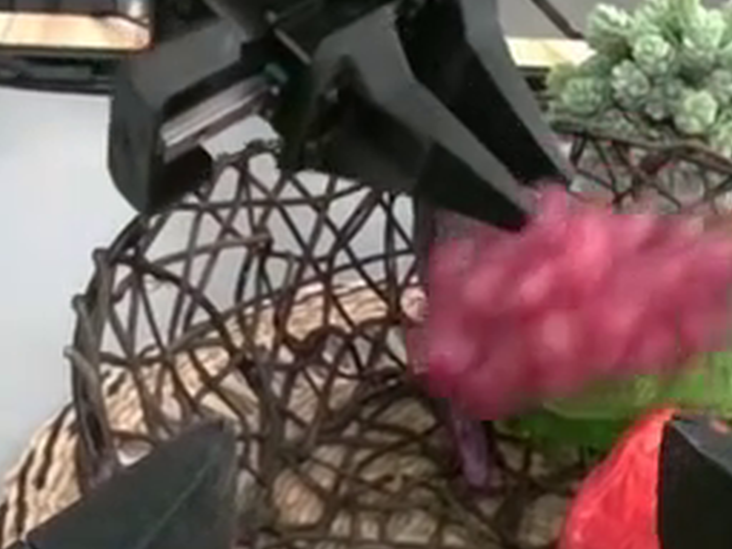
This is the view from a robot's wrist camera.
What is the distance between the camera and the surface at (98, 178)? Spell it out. Fifty-four centimetres.
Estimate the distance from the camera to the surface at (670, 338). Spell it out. Twenty-six centimetres.
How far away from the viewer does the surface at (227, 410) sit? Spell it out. Thirty-eight centimetres.
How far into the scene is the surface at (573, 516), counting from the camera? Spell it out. Twenty-nine centimetres.
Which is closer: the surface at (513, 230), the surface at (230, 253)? The surface at (513, 230).
